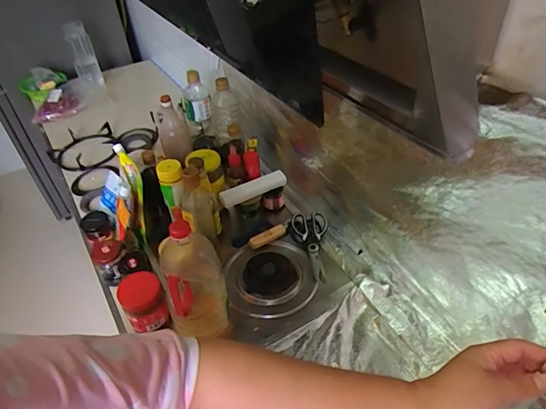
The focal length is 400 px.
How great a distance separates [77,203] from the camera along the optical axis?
112.8 centimetres

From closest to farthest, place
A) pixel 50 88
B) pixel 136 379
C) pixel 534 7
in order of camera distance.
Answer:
pixel 136 379 < pixel 534 7 < pixel 50 88

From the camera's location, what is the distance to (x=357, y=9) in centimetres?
44.1

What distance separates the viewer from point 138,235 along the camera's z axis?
3.205ft

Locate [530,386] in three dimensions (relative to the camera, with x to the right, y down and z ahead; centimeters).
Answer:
(22.5, 15.9, 35.3)

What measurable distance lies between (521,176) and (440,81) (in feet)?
0.742

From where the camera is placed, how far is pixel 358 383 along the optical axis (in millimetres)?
359

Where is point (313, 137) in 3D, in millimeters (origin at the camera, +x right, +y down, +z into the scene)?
(93, -153, 923)

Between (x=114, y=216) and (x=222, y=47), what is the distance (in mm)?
1100

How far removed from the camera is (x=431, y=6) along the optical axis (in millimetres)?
322

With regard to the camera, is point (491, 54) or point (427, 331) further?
point (427, 331)

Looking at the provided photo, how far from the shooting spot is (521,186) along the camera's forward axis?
0.523 m

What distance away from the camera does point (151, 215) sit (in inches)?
40.25

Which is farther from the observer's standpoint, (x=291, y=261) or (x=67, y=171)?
(x=67, y=171)

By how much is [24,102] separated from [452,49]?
180.1 cm

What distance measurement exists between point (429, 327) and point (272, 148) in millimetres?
593

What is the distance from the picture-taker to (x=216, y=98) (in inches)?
41.78

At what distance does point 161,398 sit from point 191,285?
392 mm

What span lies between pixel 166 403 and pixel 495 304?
0.542 meters

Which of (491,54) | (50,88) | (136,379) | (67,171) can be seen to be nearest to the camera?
(136,379)

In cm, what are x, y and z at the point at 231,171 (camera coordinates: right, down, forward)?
(-10.4, -8.3, 101.3)

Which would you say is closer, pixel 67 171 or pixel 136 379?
pixel 136 379

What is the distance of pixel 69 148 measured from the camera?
4.374 ft
